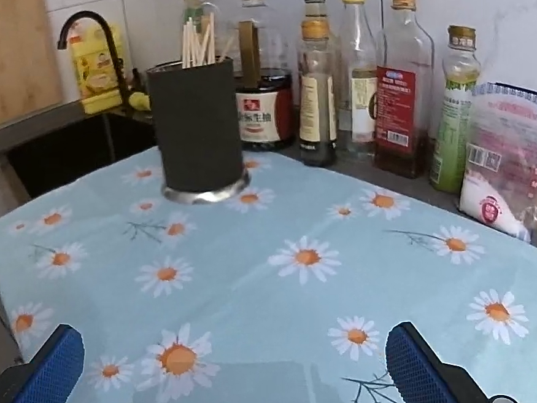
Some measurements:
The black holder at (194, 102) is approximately 99 mm in width.
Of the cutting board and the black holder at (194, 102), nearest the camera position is the black holder.
